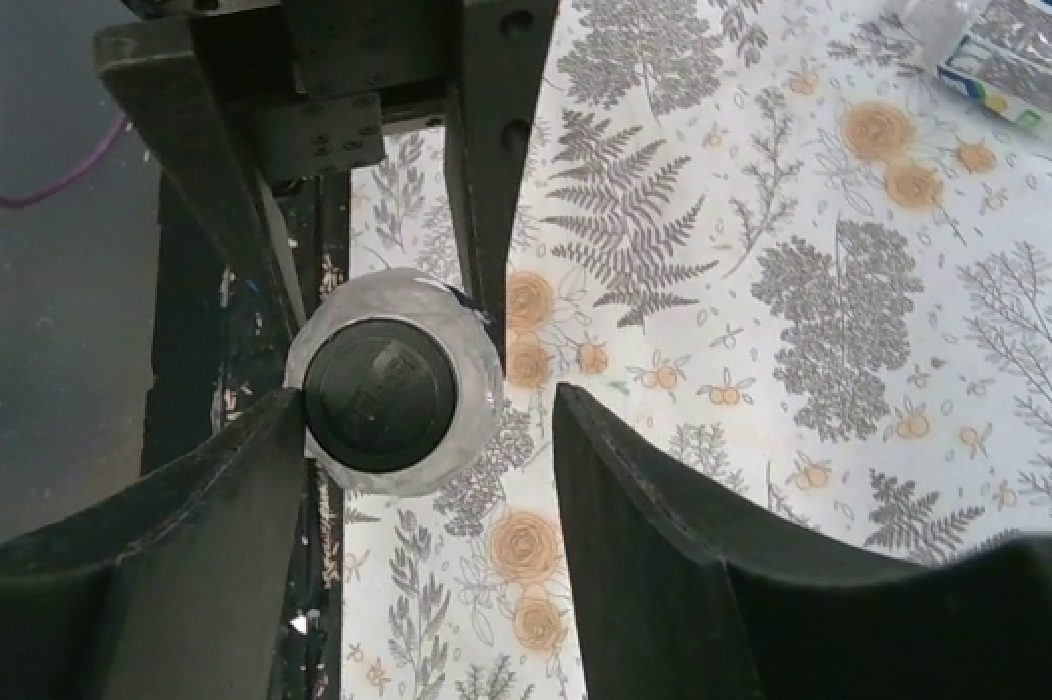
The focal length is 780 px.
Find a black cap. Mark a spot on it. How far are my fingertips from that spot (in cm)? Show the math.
Where the fingertips would meet: pixel (430, 402), depth ≈ 14.9 cm
Black cap: pixel (382, 393), depth ≈ 14.5 cm
Forward = object depth - fingertip depth = 14.5 - 14.9 = -0.4 cm
Right of the fingertips ≈ -0.9 cm
Down from the fingertips ≈ -0.2 cm
Distance = √(forward² + right² + down²) = √((-0.4)² + (-0.9)² + (-0.2)²) = 1.0 cm
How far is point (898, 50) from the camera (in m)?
0.48
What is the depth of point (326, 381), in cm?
14.5
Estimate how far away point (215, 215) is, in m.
0.20
